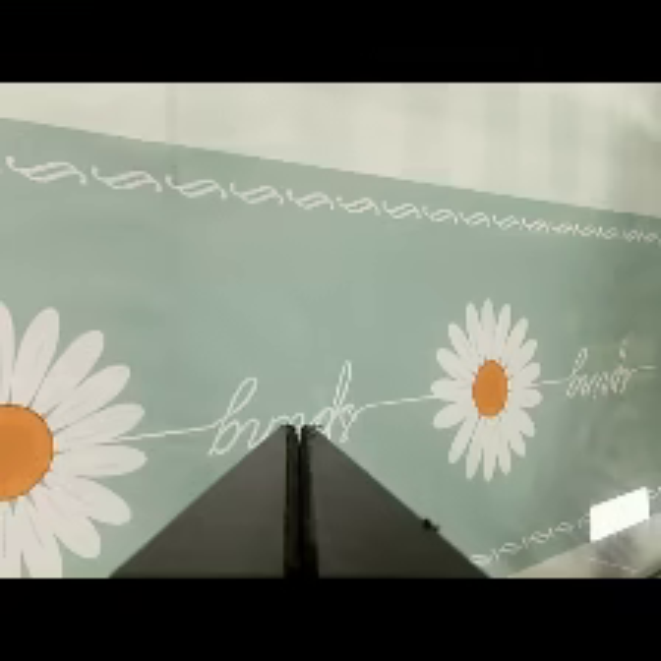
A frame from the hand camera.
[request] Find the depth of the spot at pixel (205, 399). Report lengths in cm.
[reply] 33.8
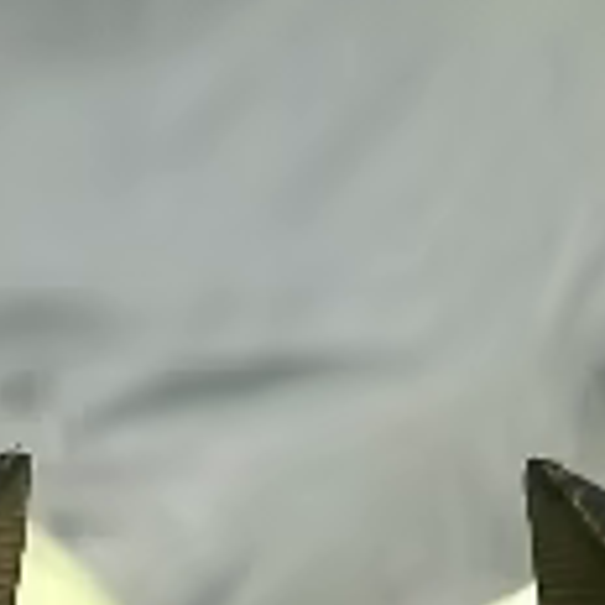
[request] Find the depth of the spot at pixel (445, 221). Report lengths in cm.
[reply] 28.7
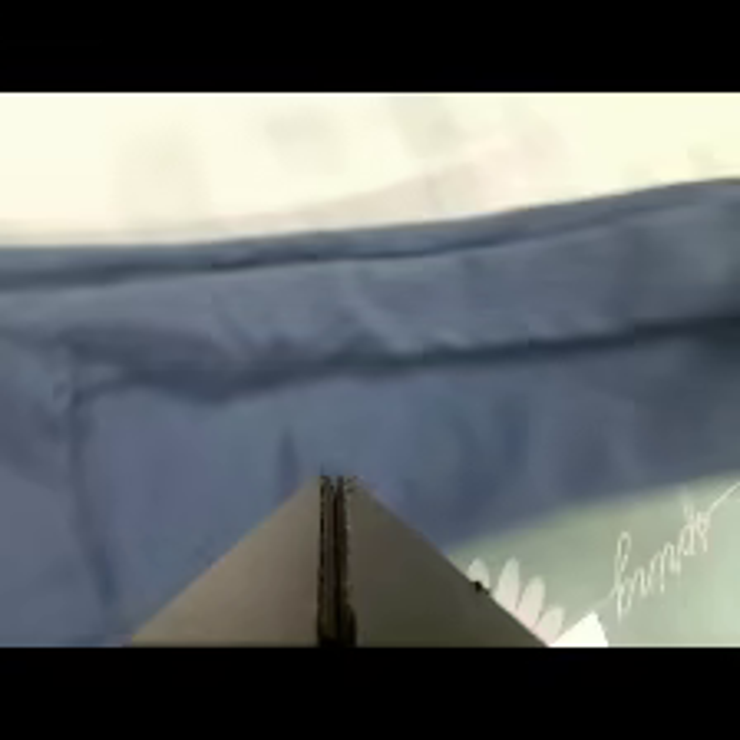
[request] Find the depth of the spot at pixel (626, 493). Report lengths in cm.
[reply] 43.7
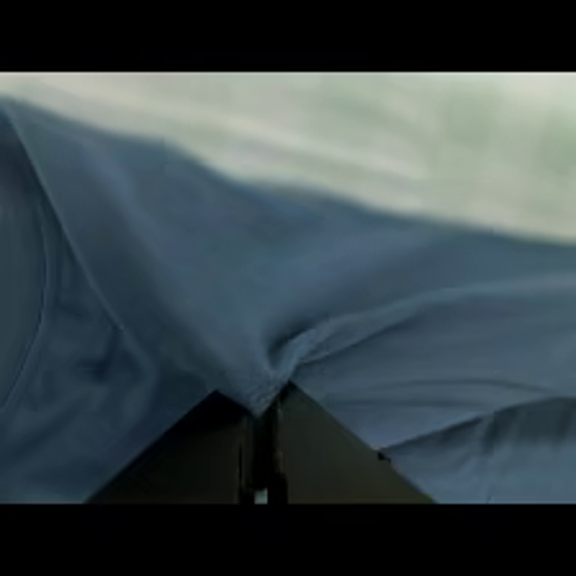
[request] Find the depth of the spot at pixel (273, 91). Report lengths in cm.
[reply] 27.7
